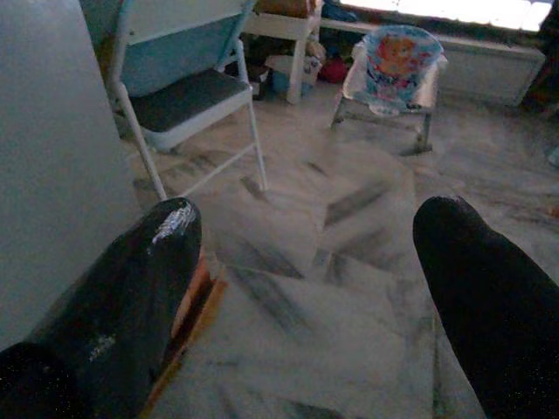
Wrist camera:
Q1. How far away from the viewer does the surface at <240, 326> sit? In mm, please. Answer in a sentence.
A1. The z-distance from the camera to the surface at <240, 326> is 865 mm.

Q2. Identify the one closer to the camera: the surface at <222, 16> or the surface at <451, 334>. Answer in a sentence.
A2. Between the surface at <451, 334> and the surface at <222, 16>, the nearer to the camera turns out to be the surface at <451, 334>.

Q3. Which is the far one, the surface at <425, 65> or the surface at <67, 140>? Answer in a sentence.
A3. Ranking the surface at <425, 65> and the surface at <67, 140> by depth, the farther comes out as the surface at <425, 65>.

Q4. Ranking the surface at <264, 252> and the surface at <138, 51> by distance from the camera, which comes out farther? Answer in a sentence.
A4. Of the two, the surface at <264, 252> and the surface at <138, 51>, the farther is the surface at <264, 252>.

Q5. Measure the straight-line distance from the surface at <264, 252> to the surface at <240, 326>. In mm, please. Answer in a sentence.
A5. The straight-line distance between the surface at <264, 252> and the surface at <240, 326> is 242 mm.

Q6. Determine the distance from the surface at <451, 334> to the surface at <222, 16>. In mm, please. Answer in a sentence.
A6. The distance of the surface at <451, 334> from the surface at <222, 16> is about 899 mm.

